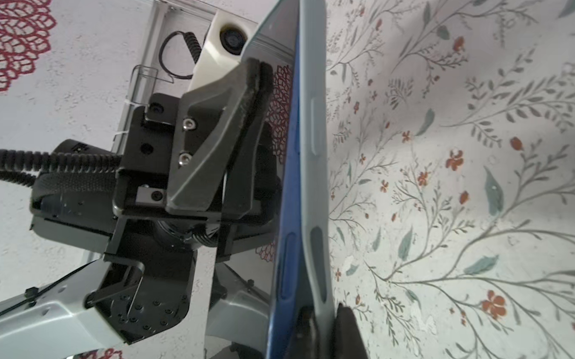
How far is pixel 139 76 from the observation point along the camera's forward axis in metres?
0.731

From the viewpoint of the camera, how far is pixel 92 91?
0.727m

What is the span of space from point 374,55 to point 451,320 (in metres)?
0.296

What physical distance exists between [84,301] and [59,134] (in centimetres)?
58.2

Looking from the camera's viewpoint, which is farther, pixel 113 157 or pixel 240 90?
pixel 113 157

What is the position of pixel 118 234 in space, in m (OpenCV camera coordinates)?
(-0.123, 0.037, 0.237)

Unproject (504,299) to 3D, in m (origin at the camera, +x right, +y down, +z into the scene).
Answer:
(0.129, 0.067, 0.157)

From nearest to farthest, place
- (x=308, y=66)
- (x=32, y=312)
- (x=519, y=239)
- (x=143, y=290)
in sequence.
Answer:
(x=308, y=66)
(x=519, y=239)
(x=143, y=290)
(x=32, y=312)

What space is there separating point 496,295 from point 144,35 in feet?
2.791

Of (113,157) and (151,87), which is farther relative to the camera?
(151,87)

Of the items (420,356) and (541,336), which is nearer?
(541,336)

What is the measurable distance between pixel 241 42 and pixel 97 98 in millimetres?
656

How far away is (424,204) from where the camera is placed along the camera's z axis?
23.1 centimetres

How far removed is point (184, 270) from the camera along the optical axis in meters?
0.264

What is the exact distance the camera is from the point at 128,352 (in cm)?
69.1

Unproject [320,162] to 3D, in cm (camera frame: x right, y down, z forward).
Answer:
(1.1, -0.5, 9.1)

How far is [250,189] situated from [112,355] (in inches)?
27.92

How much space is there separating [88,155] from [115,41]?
0.682 metres

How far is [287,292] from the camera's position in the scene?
87 mm

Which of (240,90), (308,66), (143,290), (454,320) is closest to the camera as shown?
(308,66)

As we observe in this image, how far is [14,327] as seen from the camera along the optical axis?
0.270 meters

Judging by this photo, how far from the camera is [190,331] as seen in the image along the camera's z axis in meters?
0.727

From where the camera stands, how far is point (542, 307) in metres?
0.137
